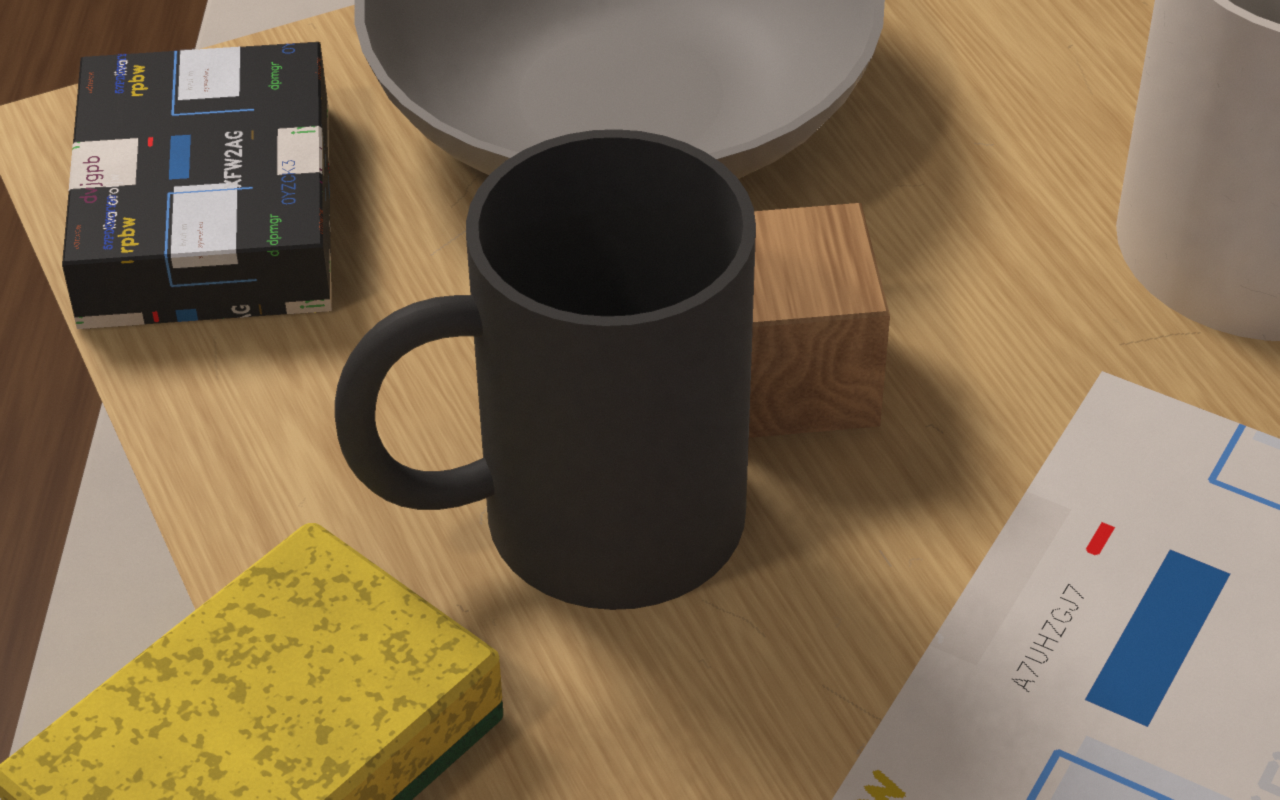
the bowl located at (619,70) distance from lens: 0.791 metres.
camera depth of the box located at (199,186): 0.721 metres.
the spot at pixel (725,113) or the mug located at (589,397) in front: The mug located at (589,397).
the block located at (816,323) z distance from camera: 0.658 metres.
